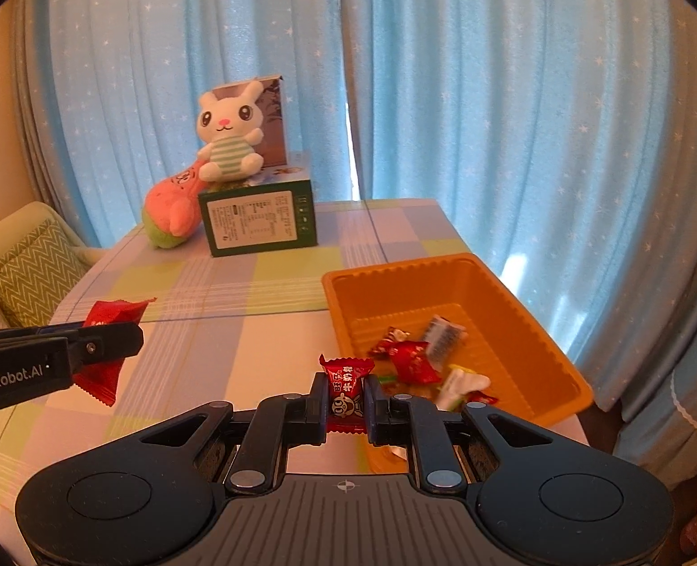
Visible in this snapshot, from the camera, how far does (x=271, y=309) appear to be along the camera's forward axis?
0.464 metres

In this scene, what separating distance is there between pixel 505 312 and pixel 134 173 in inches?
47.19

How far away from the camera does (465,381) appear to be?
0.313m

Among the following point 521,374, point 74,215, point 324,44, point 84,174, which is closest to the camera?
point 521,374

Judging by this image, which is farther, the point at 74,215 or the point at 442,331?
the point at 74,215

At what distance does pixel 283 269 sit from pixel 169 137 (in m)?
0.650

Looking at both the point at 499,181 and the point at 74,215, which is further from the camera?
the point at 74,215

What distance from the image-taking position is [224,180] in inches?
21.40

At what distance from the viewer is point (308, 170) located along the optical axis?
58.9 centimetres

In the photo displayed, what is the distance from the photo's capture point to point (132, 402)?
32.8 centimetres

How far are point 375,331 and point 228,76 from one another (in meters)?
0.778

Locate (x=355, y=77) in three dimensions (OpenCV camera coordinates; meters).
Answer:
(0.017, -0.460, 0.652)

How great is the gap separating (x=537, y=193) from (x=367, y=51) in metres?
0.547

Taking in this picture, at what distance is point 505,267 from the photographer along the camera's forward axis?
90.3cm

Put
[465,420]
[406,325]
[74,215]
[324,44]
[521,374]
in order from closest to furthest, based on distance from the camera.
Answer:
[465,420]
[521,374]
[406,325]
[324,44]
[74,215]

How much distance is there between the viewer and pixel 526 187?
0.756 m

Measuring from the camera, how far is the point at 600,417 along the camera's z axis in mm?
998

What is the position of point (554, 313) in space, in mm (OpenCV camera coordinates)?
(631, 84, 892)

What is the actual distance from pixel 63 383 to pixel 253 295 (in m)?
0.411

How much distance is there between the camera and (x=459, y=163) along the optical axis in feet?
2.525

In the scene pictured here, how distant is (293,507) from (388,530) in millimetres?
16

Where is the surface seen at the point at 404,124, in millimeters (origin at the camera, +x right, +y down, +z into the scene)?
(140, -398, 768)
